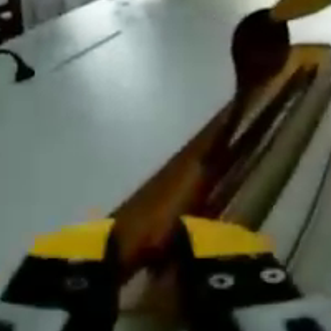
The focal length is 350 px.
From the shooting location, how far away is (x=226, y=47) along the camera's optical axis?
374 millimetres

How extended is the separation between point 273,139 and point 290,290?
0.339 feet

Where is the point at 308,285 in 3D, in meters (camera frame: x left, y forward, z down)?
(-0.055, 0.123, 0.050)

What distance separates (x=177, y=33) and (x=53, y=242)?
0.442m

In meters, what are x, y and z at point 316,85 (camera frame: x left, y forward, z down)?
(-0.097, 0.202, -0.046)

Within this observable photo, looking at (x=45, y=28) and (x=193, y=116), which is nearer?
(x=193, y=116)

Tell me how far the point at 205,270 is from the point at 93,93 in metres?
0.309

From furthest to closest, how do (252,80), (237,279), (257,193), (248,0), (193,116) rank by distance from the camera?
(248,0), (193,116), (252,80), (257,193), (237,279)

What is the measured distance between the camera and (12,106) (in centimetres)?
40.6

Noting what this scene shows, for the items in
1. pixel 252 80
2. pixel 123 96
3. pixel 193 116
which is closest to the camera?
pixel 252 80

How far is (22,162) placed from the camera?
0.271m

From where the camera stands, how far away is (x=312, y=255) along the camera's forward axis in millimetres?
134

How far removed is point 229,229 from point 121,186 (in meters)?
0.115

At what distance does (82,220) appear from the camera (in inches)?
7.64

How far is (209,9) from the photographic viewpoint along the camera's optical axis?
0.567 m

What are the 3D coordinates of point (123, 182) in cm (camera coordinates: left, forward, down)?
(2.6, 21.6, 1.1)

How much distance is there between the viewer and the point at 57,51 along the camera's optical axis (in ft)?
2.017

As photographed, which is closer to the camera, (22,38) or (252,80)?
(252,80)

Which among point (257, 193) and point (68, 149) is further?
point (68, 149)

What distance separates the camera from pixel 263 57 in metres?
0.215

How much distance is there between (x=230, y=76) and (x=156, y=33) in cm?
26.4

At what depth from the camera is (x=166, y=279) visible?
137 millimetres

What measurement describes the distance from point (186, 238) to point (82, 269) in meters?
0.035
